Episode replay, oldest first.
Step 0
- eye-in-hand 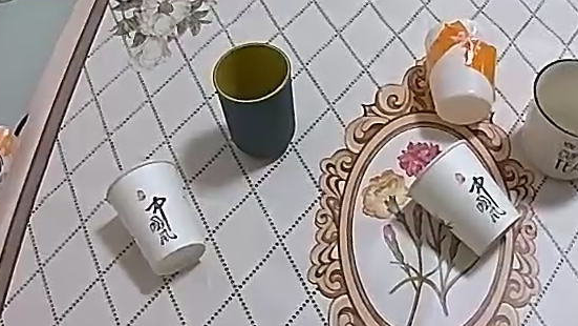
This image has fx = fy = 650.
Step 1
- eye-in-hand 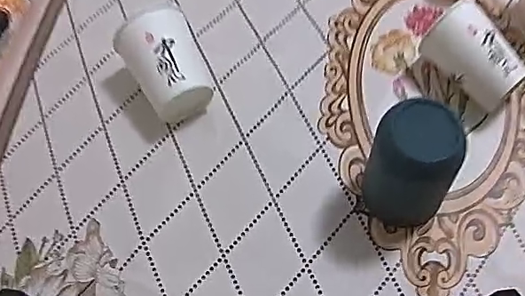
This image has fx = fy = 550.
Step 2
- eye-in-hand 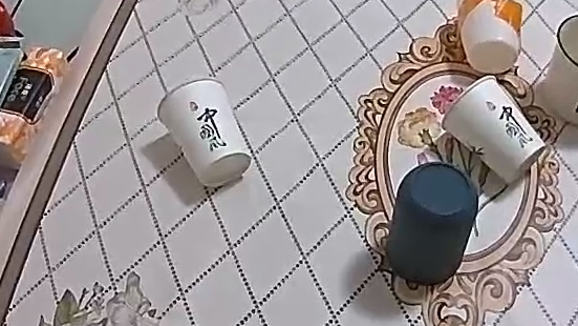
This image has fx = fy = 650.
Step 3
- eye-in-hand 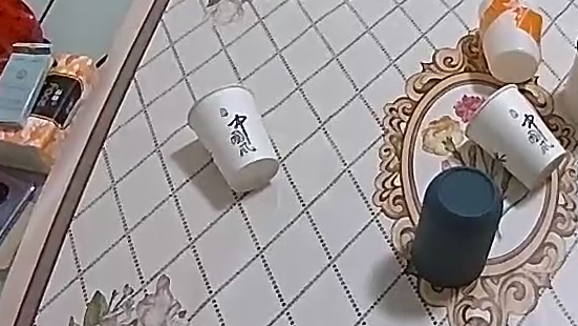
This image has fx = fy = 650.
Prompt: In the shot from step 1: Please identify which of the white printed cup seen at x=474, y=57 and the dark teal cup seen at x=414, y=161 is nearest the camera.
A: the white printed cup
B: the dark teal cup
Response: B

